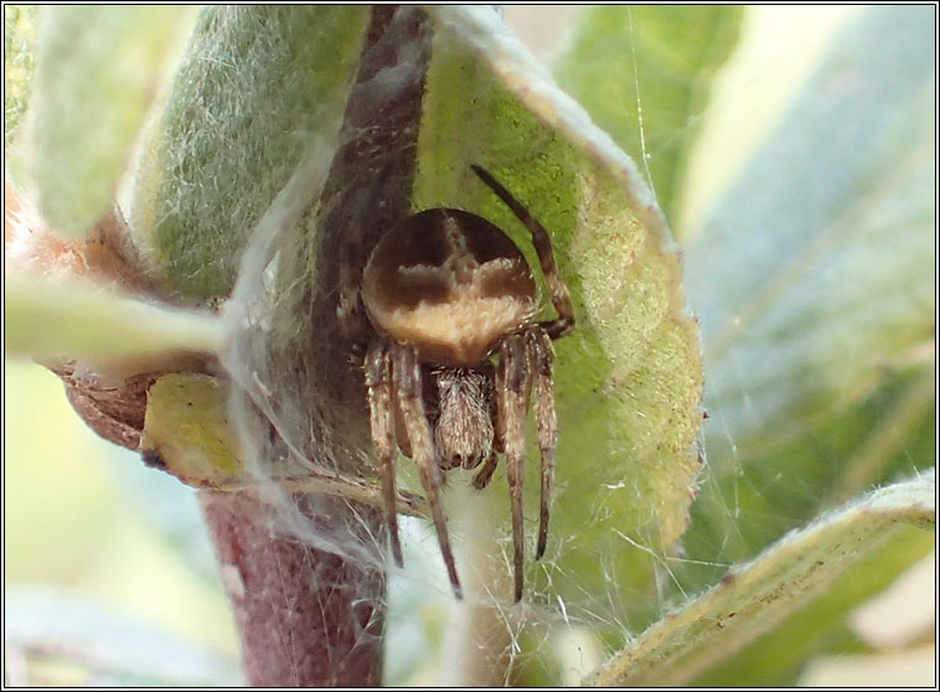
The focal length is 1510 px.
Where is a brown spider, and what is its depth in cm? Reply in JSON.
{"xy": [452, 352], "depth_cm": 5.4}
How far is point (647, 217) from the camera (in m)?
0.042
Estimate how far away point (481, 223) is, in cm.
5.0
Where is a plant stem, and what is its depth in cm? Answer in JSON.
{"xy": [299, 597], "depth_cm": 5.3}
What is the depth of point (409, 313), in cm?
5.2
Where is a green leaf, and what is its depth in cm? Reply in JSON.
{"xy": [608, 290], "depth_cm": 4.6}
